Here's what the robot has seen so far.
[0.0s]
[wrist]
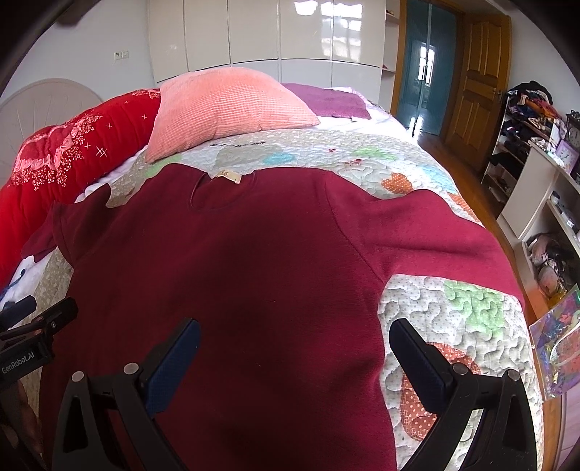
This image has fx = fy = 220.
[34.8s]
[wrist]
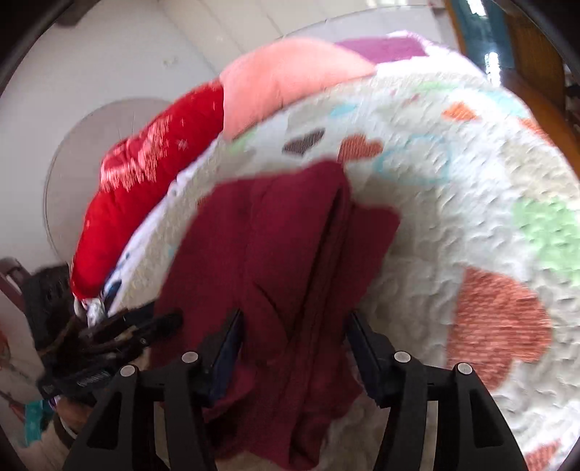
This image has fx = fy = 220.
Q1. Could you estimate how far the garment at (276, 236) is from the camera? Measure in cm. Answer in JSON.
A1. {"value_cm": 14.6}

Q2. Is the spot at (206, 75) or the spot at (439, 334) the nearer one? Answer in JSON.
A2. {"value": "spot at (439, 334)"}

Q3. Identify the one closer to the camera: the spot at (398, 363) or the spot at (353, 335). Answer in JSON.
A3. {"value": "spot at (398, 363)"}

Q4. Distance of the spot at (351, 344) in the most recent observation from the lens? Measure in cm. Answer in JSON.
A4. {"value_cm": 10.0}

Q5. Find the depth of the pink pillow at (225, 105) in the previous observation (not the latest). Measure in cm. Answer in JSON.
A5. {"value_cm": 39.7}

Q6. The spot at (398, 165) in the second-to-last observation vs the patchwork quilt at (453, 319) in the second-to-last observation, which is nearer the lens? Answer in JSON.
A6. {"value": "patchwork quilt at (453, 319) in the second-to-last observation"}

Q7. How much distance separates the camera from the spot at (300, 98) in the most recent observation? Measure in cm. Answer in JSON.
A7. {"value_cm": 44.3}

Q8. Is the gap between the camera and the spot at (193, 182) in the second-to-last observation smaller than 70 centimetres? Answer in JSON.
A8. {"value": true}

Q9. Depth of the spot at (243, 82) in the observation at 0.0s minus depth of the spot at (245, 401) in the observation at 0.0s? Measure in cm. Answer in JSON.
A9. {"value_cm": 27.7}

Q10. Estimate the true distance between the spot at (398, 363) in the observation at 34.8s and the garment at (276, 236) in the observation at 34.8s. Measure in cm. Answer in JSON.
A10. {"value_cm": 10.6}

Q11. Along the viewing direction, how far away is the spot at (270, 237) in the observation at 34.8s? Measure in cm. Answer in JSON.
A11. {"value_cm": 14.7}

